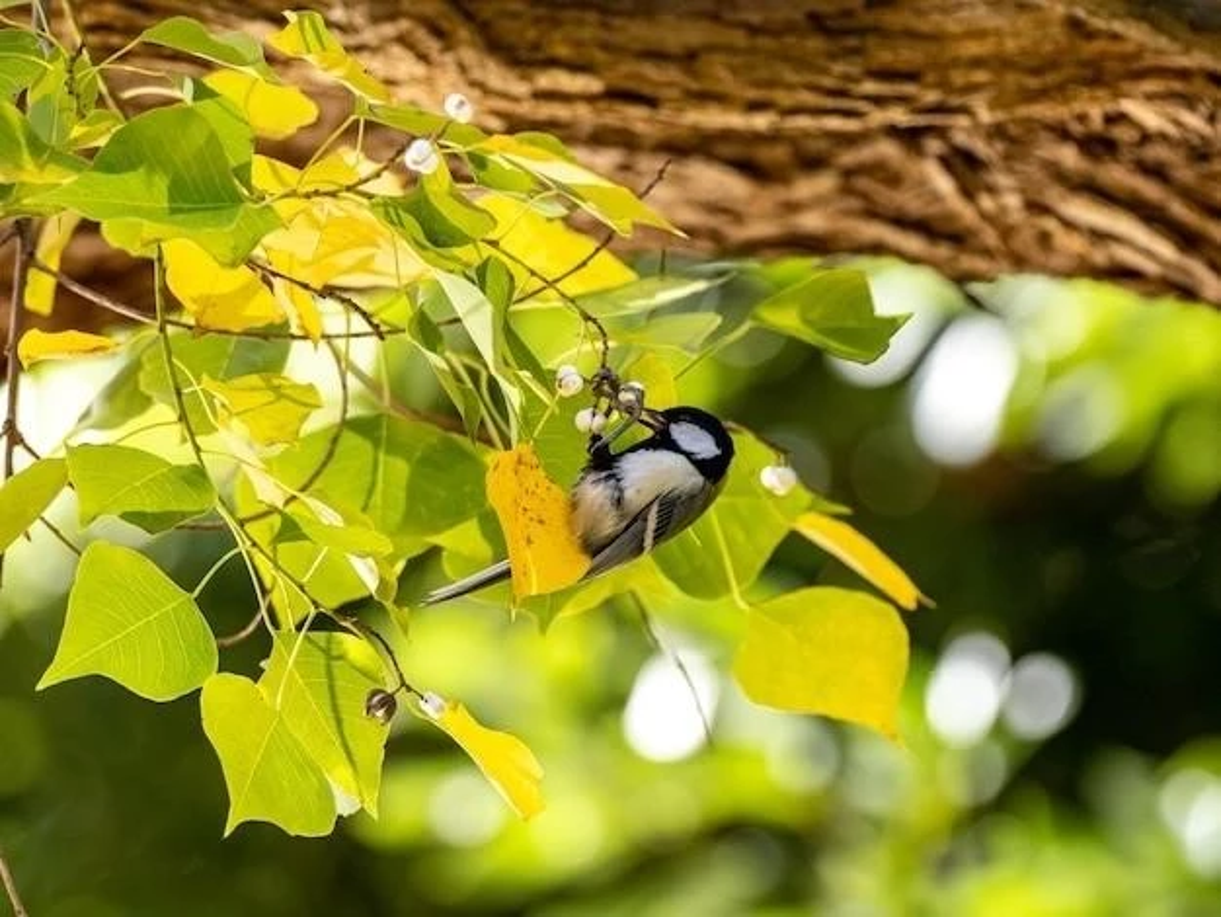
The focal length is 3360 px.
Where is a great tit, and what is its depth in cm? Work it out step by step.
Position in the image: (634, 490)
Endpoints: (424, 603), (728, 432)
Apparent span = sqrt((728 - 424)^2 + (603 - 432)^2) = 349 px
Real span ≈ 12.5 cm
Depth = focal length * real span / apparent span = 3360 * 12.5 / 349 = 120.3 cm
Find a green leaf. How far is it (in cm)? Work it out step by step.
Position in the image: (168, 188)
Endpoints: (34, 198), (277, 217)
Apparent span = sqrt((277 - 34)^2 + (217 - 198)^2) = 244 px
Real span ≈ 8.2 cm
Depth = focal length * real span / apparent span = 3360 * 8.2 / 244 = 112.9 cm
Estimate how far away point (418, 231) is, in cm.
118.6
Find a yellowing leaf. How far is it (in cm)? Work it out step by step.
Position in the image: (826, 656)
Endpoints: (746, 638), (905, 674)
Apparent span = sqrt((905 - 746)^2 + (674 - 638)^2) = 163 px
Real span ≈ 6.8 cm
Depth = focal length * real span / apparent span = 3360 * 6.8 / 163 = 140.2 cm
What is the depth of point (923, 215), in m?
1.86
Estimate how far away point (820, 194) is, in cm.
183.9
